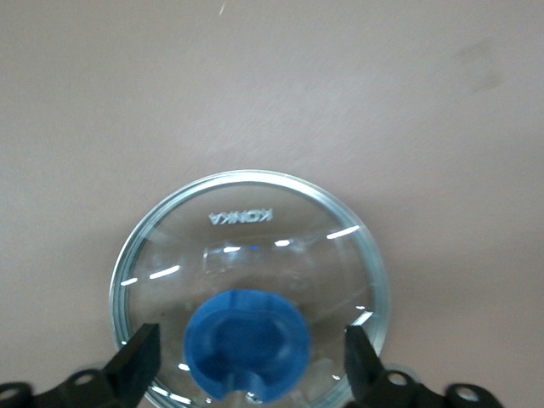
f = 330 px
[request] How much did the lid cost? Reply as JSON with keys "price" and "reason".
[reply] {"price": null, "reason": "The photo doesn't show what the lid cost."}
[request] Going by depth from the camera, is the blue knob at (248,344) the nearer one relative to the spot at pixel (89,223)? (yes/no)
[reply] Yes.
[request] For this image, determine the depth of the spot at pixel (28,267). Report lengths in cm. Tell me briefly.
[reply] Looks like 20.9 cm.
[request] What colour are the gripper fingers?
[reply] Black
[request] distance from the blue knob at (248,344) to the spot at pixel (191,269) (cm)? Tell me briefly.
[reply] 6.0 cm
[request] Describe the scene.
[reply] A round, clear glass lid with a blue knob lies on a plain, pale surface. The word KONKA appears upside down on the glass, which shows several bright reflections. Two gripper fingers reach in from the bottom of the view.
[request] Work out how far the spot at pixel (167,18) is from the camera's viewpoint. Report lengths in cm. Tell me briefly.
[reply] 19.7 cm from the camera.
